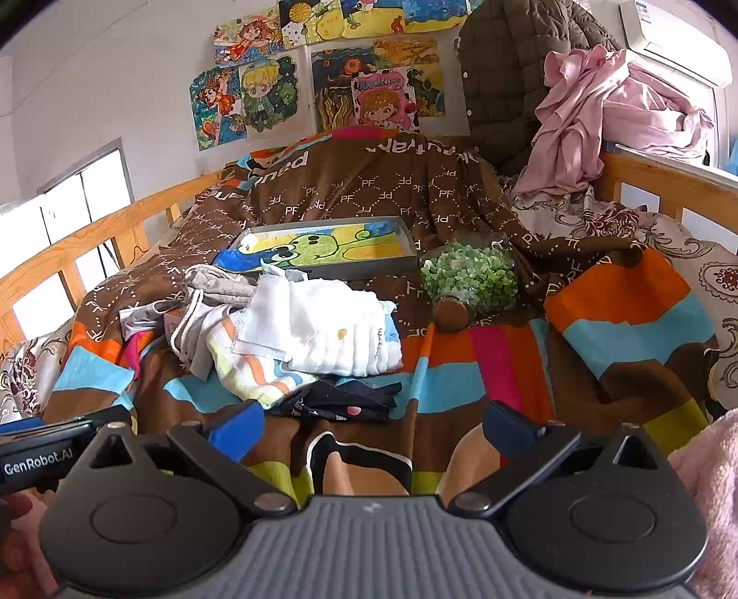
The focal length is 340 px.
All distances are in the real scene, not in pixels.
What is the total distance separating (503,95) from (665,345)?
0.890 meters

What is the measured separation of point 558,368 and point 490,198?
60.5 centimetres

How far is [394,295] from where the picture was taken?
1.576 feet

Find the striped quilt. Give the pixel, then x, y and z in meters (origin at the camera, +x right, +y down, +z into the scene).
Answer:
(623, 323), at (0.260, 0.003, 0.288)

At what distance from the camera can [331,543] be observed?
0.046m

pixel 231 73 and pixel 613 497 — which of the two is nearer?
pixel 613 497

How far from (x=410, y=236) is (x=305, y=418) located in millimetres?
433

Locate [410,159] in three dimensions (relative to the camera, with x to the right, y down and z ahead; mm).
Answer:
(100, -437, 858)

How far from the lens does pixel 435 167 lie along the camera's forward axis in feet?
2.653

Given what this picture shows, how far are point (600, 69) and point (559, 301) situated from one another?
672 mm

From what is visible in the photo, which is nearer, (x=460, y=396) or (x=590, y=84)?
(x=460, y=396)

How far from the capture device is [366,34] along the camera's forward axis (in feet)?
3.305

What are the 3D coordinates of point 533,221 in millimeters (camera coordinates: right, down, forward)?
(309, -190, 591)

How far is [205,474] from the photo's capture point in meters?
0.062

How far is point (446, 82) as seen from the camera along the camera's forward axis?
3.630 feet

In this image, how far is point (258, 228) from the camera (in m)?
0.730

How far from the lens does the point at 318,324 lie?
1.116ft

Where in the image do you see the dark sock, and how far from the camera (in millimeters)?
[342,401], 289 millimeters

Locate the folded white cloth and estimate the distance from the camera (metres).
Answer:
[342,323], 0.352 metres

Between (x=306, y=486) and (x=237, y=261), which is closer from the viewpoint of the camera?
(x=306, y=486)
